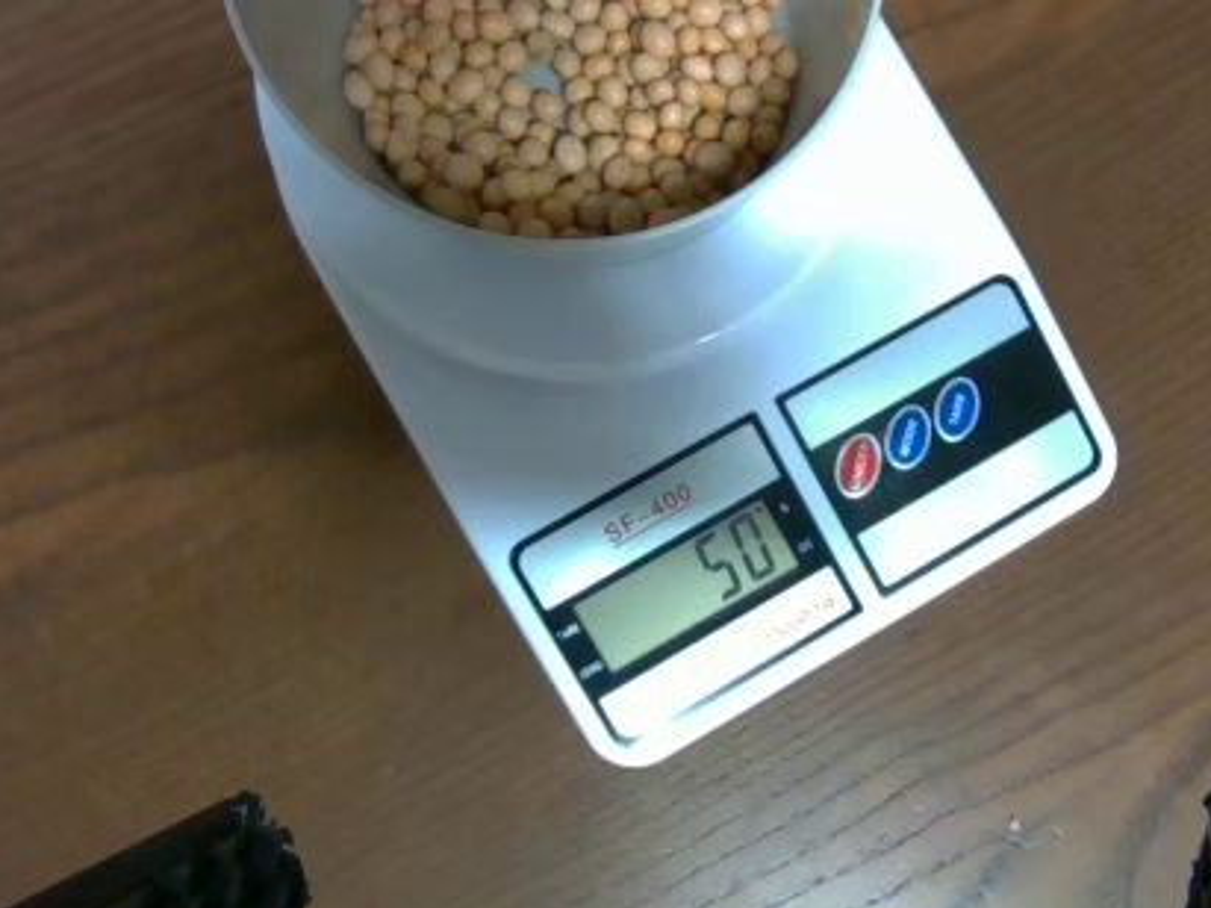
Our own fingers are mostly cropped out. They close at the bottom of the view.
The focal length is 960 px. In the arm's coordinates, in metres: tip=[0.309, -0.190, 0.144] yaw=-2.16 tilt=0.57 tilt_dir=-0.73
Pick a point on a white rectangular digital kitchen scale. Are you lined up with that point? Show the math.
White rectangular digital kitchen scale: pixel (688, 561)
Spot straight below the gripper: (692, 735)
Error right in the picture ≈ -0.003 m
Error up in the picture ≈ 0.042 m
Picture right, in the arm's axes = (cos(yaw), sin(yaw)) = (cos(-2.16), sin(-2.16)) = (-0.556, -0.831)
Picture up, in the arm's axes = (-sin(yaw), cos(yaw)) = (0.831, -0.556)
Move = error right × picture right + error up × picture up = -0.003 × (-0.556, -0.831) + 0.042 × (0.831, -0.556) = (0.037, -0.021) m
New position = tip + move = (0.309, -0.190) + (0.037, -0.021) = (0.346, -0.211) m
Distance to move = √(0.037² + (-0.021)²) = 0.043 m
Lined up (within 0.02 m)? 0.043 ≥ 0.02, so no
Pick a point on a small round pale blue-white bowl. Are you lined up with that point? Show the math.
Small round pale blue-white bowl: pixel (540, 281)
Spot straight below the gripper: (692, 735)
Error right in the picture ≈ -0.035 m
Error up in the picture ≈ 0.095 m
Picture right, in the arm's axes = (cos(yaw), sin(yaw)) = (cos(-2.16), sin(-2.16)) = (-0.556, -0.831)
Picture up, in the arm's axes = (-sin(yaw), cos(yaw)) = (0.831, -0.556)
Move = error right × picture right + error up × picture up = -0.035 × (-0.556, -0.831) + 0.095 × (0.831, -0.556) = (0.098, -0.024) m
New position = tip + move = (0.309, -0.190) + (0.098, -0.024) = (0.407, -0.214) m
Distance to move = √(0.098² + (-0.024)²) = 0.101 m
Lined up (within 0.02 m)? 0.101 ≥ 0.02, so no
